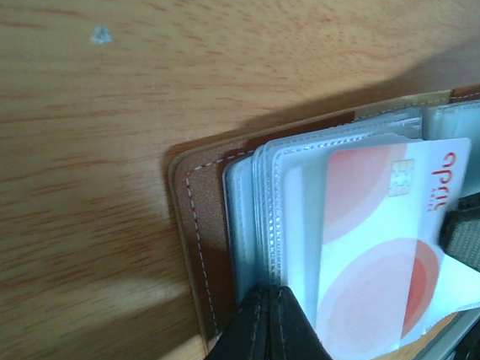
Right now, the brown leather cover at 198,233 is 0.033 m from the gripper tips.
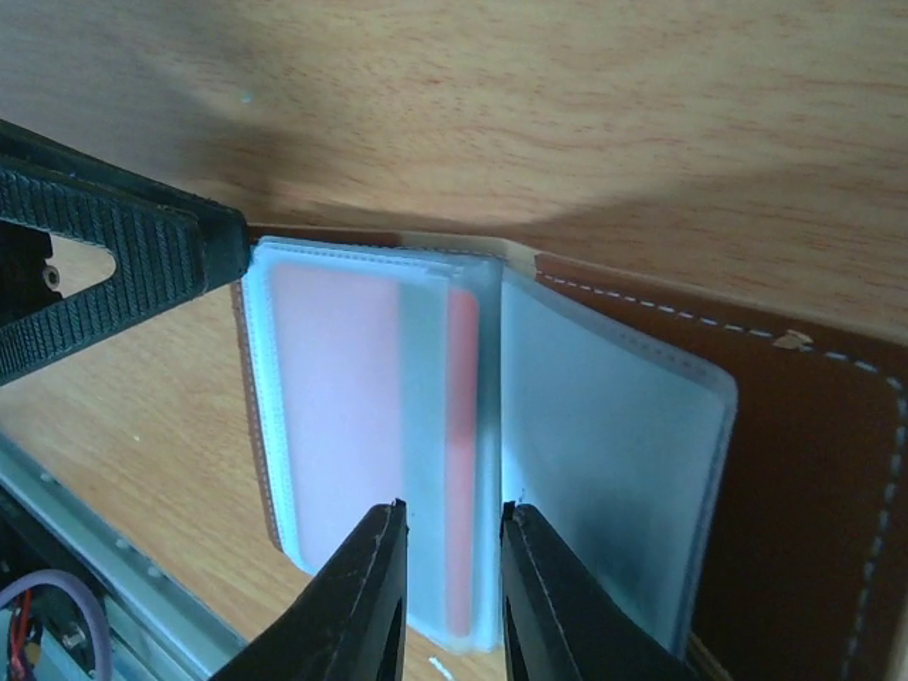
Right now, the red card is 0.022 m from the gripper tips.
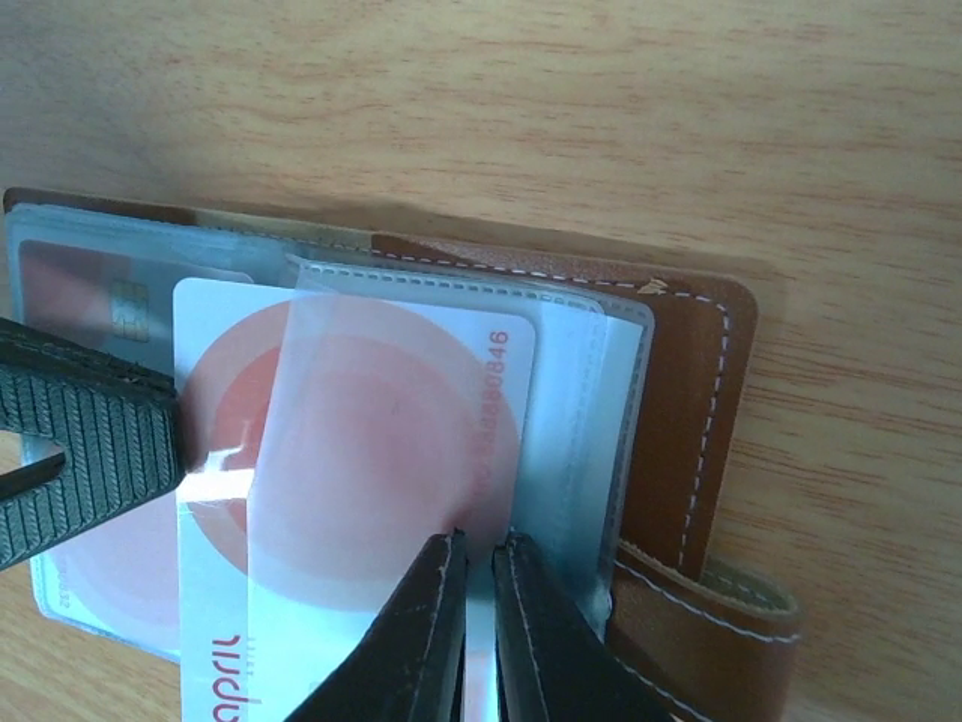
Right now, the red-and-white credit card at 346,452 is 0.028 m from the gripper tips.
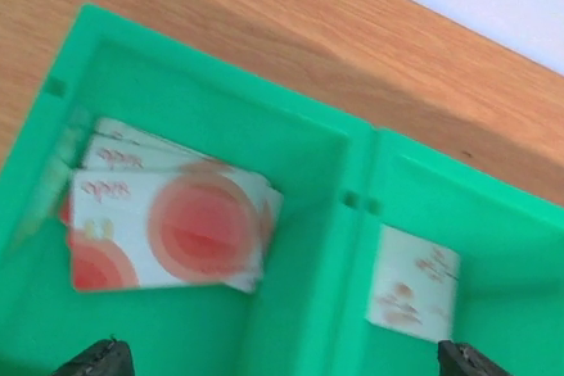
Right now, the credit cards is 0.150 m from the gripper tips.
